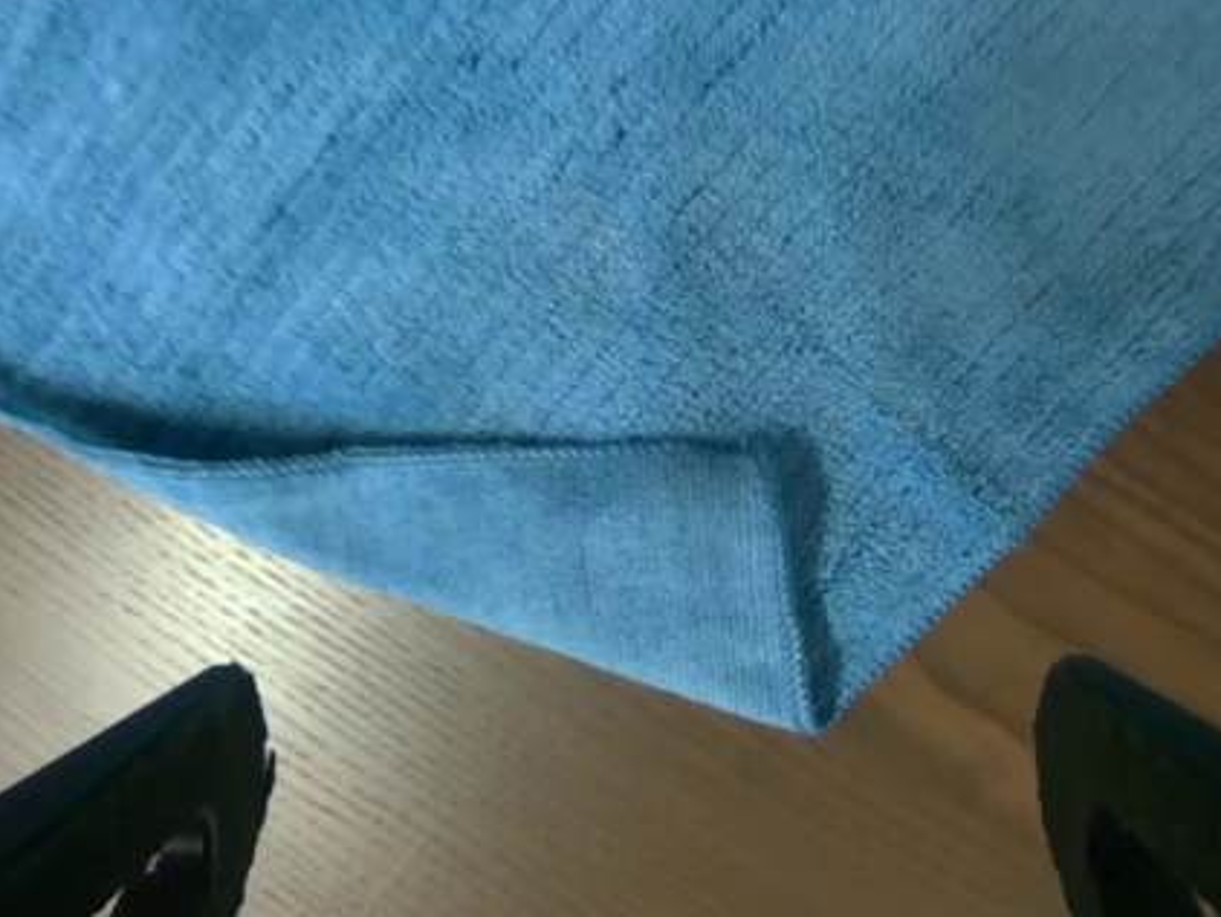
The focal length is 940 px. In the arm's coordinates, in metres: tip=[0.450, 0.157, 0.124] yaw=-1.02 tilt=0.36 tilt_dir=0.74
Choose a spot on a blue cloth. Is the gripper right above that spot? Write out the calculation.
Blue cloth: pixel (600, 238)
Going straight down, the gripper lands at: (674, 497)
Error right in the picture ≈ -0.018 m
Error up in the picture ≈ 0.063 m
Picture right, in the arm's axes = (cos(yaw), sin(yaw)) = (cos(-1.02), sin(-1.02)) = (0.523, -0.852)
Picture up, in the arm's axes = (-sin(yaw), cos(yaw)) = (0.852, 0.523)
Move = error right · picture right + error up · picture up = -0.018 · (0.523, -0.852) + 0.063 · (0.852, 0.523) = (0.044, 0.048) m
Goal = tip + move = (0.450, 0.157) + (0.044, 0.048) = (0.494, 0.205) m
Length of the move = √(0.044² + 0.048²) = 0.065 m
Lined up (within 0.02 m)? 0.065 ≥ 0.02, so no
